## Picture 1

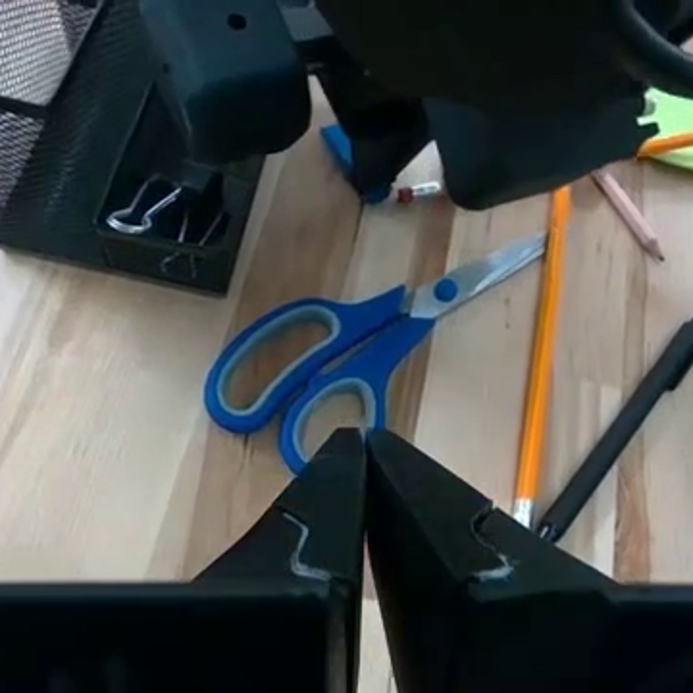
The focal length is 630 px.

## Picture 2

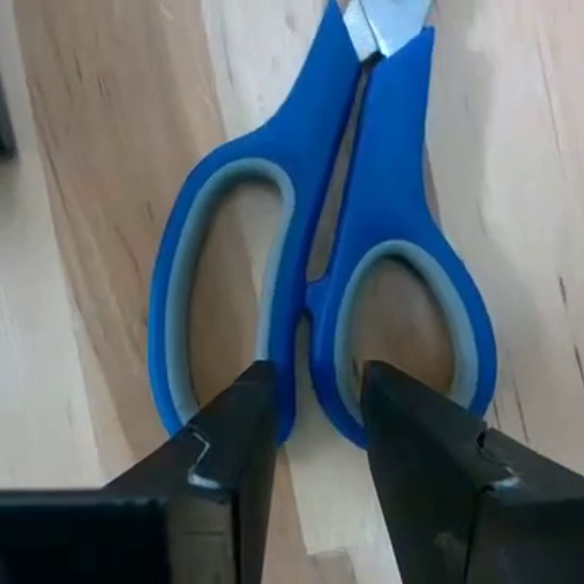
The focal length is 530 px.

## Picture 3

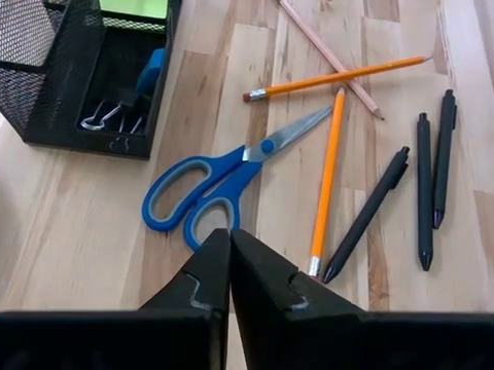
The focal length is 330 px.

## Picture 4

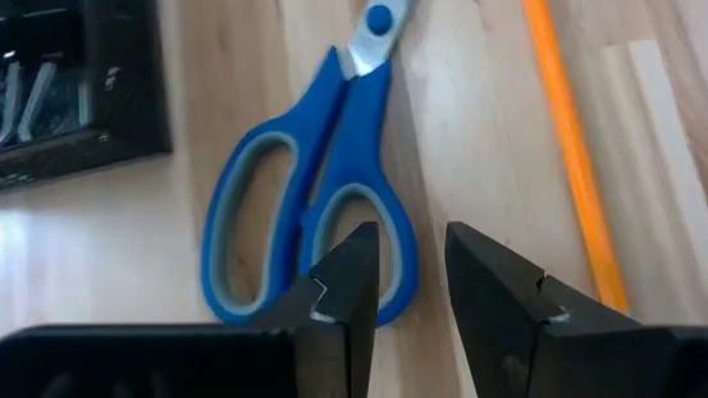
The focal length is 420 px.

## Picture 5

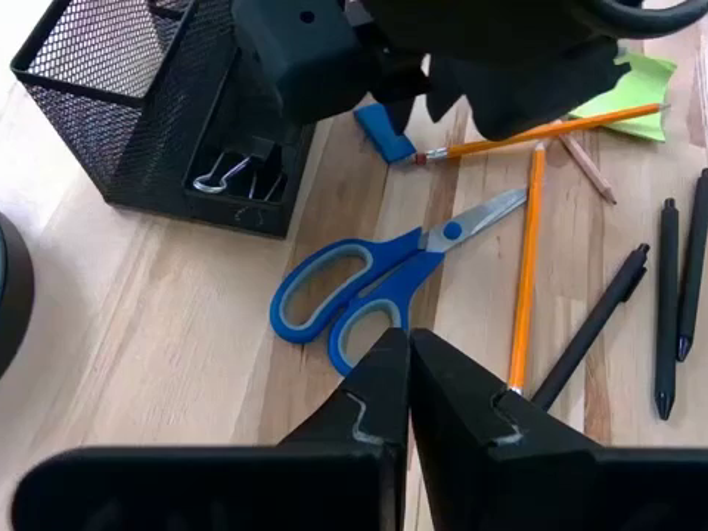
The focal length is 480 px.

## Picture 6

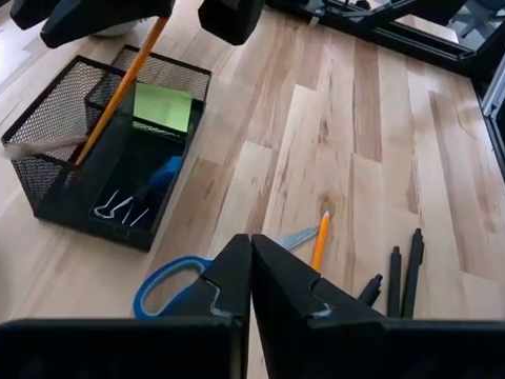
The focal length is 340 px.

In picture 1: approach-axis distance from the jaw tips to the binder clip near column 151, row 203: 6.8 in
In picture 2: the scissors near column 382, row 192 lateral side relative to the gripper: right
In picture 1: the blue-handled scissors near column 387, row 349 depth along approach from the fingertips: 6.0 in
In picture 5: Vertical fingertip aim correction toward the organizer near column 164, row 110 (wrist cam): up
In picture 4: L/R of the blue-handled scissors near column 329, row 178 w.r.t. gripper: left
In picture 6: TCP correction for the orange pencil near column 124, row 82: left: 3.4 in, then up: 1.8 in
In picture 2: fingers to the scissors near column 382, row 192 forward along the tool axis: 0.6 in
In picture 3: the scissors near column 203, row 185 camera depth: 10.2 in
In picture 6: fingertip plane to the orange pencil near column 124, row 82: 6.7 in
